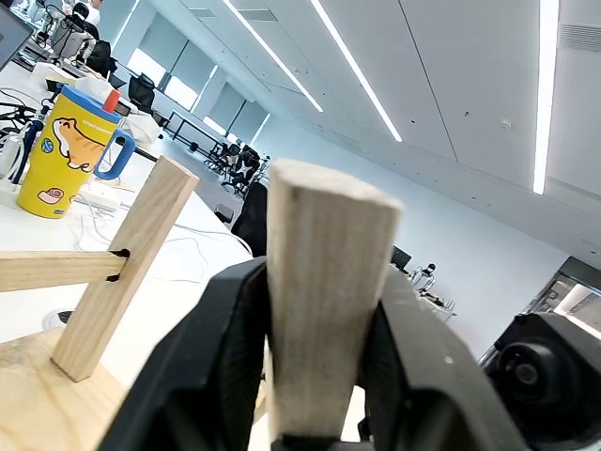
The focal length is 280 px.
The actual distance between point (90, 309) and the leg at (324, 283) is close to 0.274 metres.
As for point (34, 351) and point (319, 346), the farther away is point (34, 351).
From the camera's viewpoint, the farther of point (57, 384) and the leg at (324, 283) is point (57, 384).
The distance between the lens and point (206, 231) is 0.894 metres.
